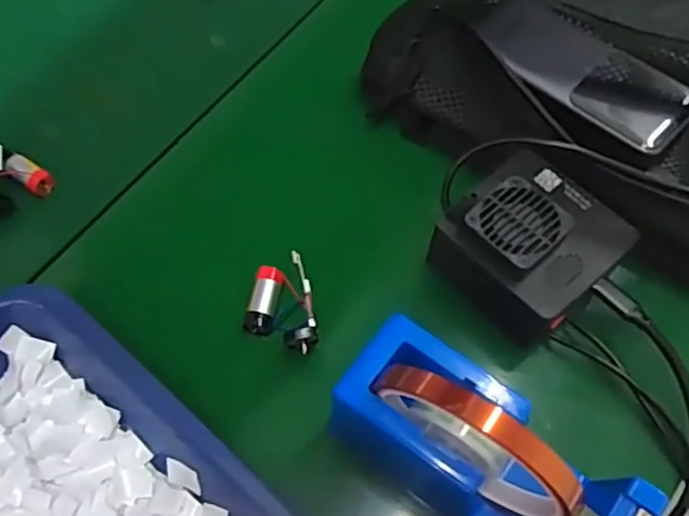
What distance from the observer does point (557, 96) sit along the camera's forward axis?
1.260 feet

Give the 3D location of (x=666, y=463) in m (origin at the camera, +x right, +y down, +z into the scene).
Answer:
(0.157, 0.102, 0.343)

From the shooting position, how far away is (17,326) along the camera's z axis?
346 millimetres

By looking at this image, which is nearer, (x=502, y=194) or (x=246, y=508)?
(x=246, y=508)

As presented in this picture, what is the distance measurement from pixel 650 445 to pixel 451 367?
13.3 centimetres

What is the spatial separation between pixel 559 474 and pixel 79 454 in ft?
0.744

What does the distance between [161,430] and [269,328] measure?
8.0cm

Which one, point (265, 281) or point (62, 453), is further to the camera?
point (265, 281)

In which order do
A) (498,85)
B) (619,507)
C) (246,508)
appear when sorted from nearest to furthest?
(619,507) < (246,508) < (498,85)

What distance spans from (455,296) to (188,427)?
165 mm

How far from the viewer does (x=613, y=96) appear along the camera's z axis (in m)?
0.416

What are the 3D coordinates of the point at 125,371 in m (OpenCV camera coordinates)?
(-0.112, 0.058, 0.328)

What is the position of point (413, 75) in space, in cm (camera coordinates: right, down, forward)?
(3.9, -10.8, 40.6)

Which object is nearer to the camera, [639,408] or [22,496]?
[22,496]

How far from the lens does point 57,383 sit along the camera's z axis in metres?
0.343

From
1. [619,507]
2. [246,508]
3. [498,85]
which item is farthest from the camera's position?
[498,85]

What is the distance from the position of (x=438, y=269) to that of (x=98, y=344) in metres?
0.192

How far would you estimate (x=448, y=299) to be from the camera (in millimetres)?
389

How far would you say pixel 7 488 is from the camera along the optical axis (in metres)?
0.315

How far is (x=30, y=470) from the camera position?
1.047 feet

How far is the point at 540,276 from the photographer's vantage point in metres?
0.340

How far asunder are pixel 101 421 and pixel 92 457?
19mm

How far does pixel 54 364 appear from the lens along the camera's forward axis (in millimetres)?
351
